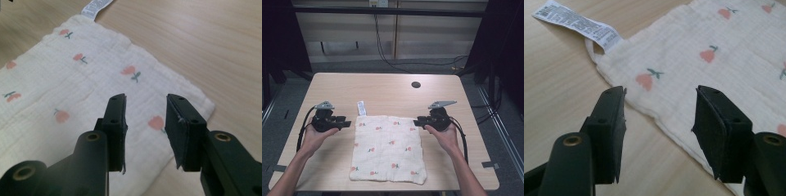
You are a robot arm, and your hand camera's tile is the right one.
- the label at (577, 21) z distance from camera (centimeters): 21.1
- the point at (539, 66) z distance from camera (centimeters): 17.8
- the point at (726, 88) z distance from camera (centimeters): 21.5
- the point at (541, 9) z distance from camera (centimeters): 20.9
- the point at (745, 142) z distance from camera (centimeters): 7.6
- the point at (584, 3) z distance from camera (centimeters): 22.7
